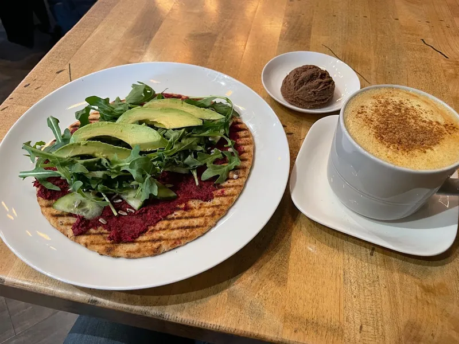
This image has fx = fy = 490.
Q: Along the viewing direction, how far away is the chocolate spread scoop at x=308, y=87, in mm?
A: 508
Q: What's the camera depth reading for the avocado slice at x=123, y=134, in mm?
A: 433
Q: Tell me how far it is between the chocolate spread scoop at x=308, y=87 and the avocado slice at x=123, y=134. [mm]
A: 200
Q: farther from camera: point x=87, y=168 than the small white dish at x=310, y=58?
A: Nope.
Q: what depth is the avocado toast at x=146, y=175 at
[mm]
A: 406
Q: What's the camera depth reading for the grilled flatbread at x=172, y=223, in mm?
A: 401
